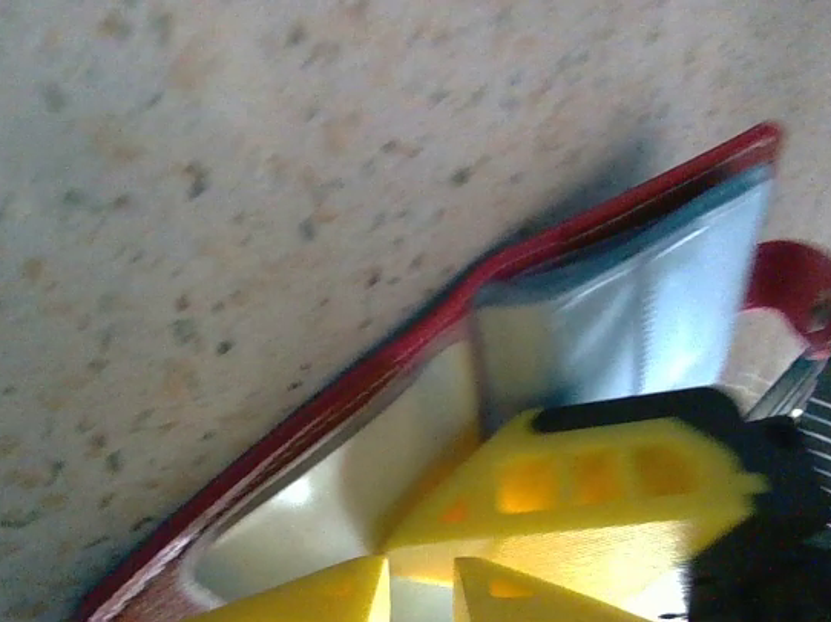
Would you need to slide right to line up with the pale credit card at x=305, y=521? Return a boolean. false
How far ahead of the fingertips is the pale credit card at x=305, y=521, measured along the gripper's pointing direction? 1 centimetre along the approach axis.
